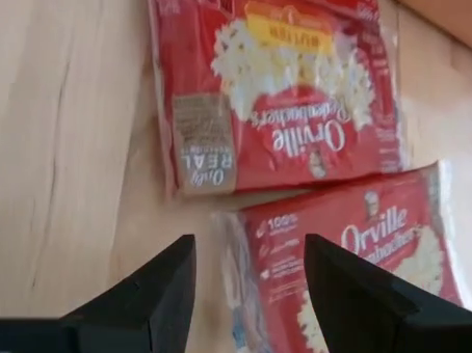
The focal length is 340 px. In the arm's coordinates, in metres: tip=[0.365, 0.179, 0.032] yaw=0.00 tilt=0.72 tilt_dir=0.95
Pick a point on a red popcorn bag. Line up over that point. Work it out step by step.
Red popcorn bag: at (277, 100)
Going straight down, the gripper lands at: (201, 249)
Error right in the picture ≈ 0.034 m
Error up in the picture ≈ 0.072 m
Picture right, in the arm's axes = (cos(yaw), sin(yaw)) = (cos(0.00), sin(0.00)) = (1.000, 0.000)
Picture up, in the arm's axes = (-sin(yaw), cos(yaw)) = (0.000, 1.000)
Move = error right × picture right + error up × picture up = 0.034 × (1.000, 0.000) + 0.072 × (0.000, 1.000) = (0.034, 0.072) m
New position = tip + move = (0.365, 0.179) + (0.034, 0.072) = (0.399, 0.251) m
Distance to move = √(0.034² + 0.072²) = 0.080 m
Lined up already (within 0.02 m)? 0.080 ≥ 0.02, so no
